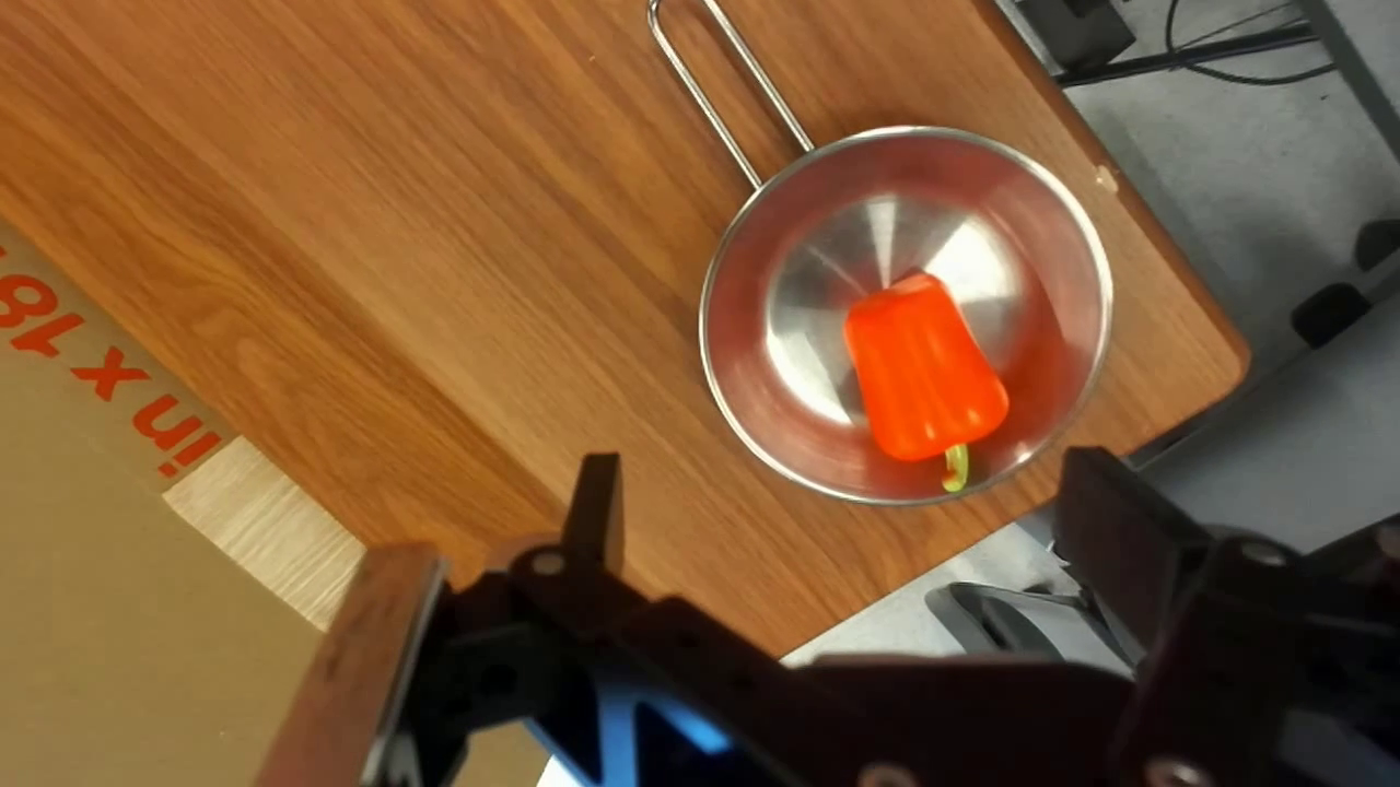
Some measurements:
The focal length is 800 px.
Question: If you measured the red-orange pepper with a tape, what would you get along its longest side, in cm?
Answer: Best guess, 6.0 cm.

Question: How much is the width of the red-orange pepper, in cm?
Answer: Something like 4.1 cm.

